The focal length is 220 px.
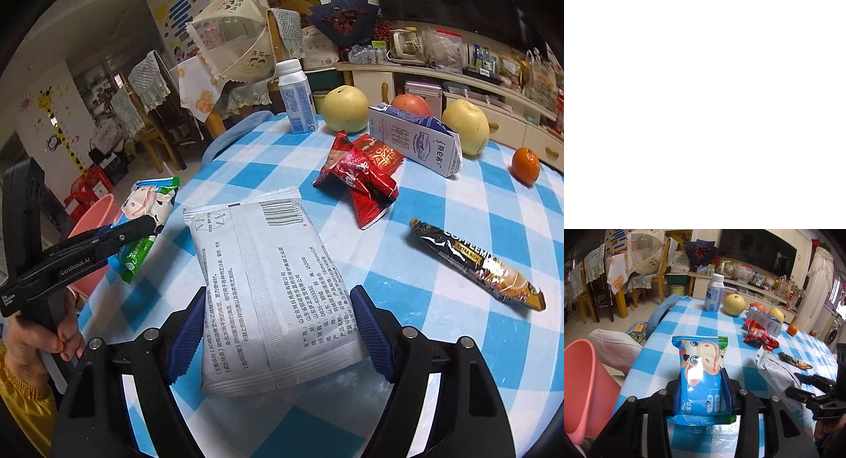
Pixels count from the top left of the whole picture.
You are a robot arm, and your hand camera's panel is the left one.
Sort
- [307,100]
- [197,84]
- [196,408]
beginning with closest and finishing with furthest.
1. [196,408]
2. [307,100]
3. [197,84]

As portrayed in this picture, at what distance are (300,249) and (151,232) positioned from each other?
5.49 inches

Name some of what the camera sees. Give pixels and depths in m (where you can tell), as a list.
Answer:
- dark coffee sachet (476, 261)
- apple (411, 104): 0.226 m
- white bottle (298, 102): 0.312 m
- small orange (525, 165)
- milk carton (416, 138): 0.207 m
- white wipes pack (265, 282): 0.114 m

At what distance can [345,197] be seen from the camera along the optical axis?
221mm

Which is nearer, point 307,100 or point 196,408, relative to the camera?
point 196,408

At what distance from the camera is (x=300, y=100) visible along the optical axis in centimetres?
30.9

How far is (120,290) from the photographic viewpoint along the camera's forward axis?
22.2cm

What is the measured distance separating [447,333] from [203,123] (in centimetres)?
156.3

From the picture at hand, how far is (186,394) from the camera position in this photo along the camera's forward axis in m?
0.12

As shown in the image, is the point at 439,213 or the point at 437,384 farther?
the point at 439,213

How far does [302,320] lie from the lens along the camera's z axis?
0.323 ft

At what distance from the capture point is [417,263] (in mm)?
150

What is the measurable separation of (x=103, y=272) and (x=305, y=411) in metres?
0.35

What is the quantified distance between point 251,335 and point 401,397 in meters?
0.07

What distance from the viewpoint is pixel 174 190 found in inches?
7.58

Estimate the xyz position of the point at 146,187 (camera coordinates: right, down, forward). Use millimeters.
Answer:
(-139, -46, 184)

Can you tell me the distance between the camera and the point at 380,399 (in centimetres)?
9.6

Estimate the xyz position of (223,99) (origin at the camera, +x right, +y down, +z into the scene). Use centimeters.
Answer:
(-41.4, -92.7, 125.5)
